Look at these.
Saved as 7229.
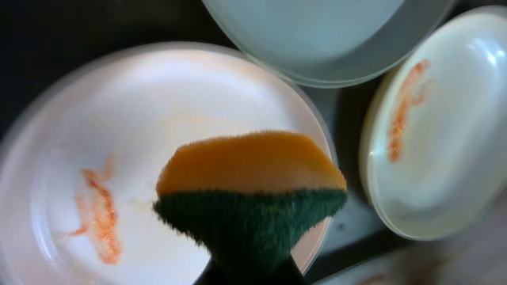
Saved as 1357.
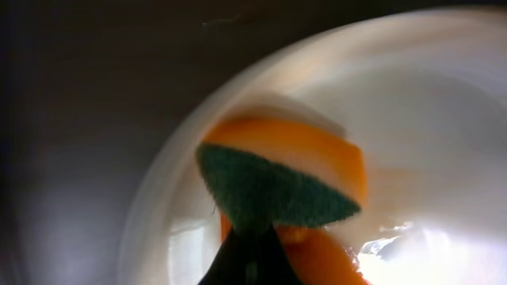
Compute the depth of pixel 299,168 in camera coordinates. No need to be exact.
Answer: 0.10 meters
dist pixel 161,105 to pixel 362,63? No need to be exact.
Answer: 0.08 meters
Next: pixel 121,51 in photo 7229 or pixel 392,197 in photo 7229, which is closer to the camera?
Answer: Pixel 121,51 in photo 7229
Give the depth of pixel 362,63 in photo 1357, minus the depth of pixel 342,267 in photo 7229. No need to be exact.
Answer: -0.14 meters
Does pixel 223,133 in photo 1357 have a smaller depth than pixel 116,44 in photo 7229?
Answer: Yes
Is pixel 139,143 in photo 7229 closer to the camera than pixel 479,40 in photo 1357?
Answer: No
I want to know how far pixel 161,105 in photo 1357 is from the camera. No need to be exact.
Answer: 0.10 meters
